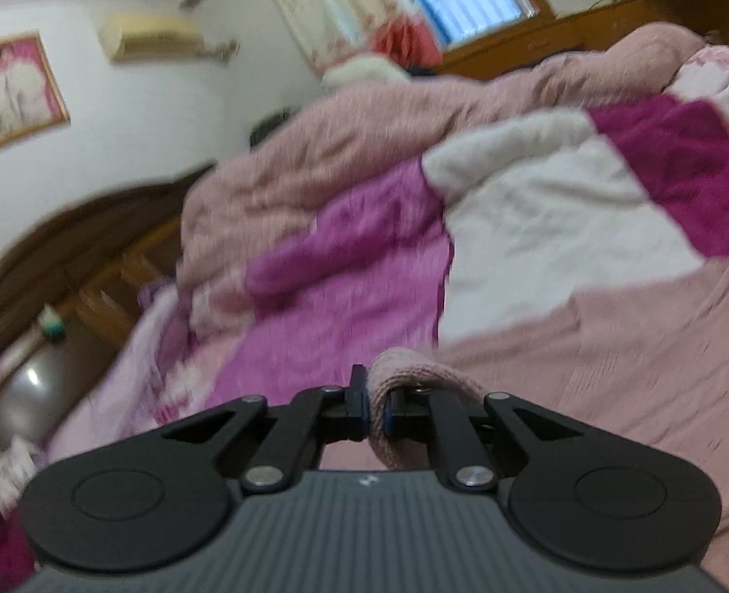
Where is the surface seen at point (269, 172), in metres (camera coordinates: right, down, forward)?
(-0.244, -0.314, 0.858)

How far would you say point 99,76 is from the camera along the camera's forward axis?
1262mm

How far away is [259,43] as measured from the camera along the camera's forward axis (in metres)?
2.205

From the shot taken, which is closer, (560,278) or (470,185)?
(560,278)

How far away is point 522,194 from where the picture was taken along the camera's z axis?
43.0 cm

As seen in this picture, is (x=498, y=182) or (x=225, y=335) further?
(x=225, y=335)

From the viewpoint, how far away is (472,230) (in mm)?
487

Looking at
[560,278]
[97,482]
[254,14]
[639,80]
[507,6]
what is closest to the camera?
[97,482]

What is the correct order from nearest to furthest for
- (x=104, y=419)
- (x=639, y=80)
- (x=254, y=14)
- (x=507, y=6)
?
(x=639, y=80) → (x=104, y=419) → (x=507, y=6) → (x=254, y=14)

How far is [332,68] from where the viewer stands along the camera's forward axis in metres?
2.132

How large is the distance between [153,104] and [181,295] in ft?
5.170

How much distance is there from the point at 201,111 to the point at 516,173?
2260mm

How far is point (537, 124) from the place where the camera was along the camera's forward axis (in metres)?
0.459

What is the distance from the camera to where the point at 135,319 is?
1095 mm

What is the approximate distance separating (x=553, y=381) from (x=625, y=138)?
0.347 metres

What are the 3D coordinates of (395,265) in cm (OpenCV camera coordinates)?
(4.8, -4.9, 55.3)

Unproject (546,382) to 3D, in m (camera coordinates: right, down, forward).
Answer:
(0.134, 0.064, 0.237)

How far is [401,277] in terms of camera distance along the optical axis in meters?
0.510

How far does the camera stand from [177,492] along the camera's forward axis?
0.158ft

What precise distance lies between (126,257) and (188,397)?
955 mm

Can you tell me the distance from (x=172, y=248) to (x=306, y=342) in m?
1.200

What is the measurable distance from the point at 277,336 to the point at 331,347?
15.9cm

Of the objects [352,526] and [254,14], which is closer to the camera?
[352,526]
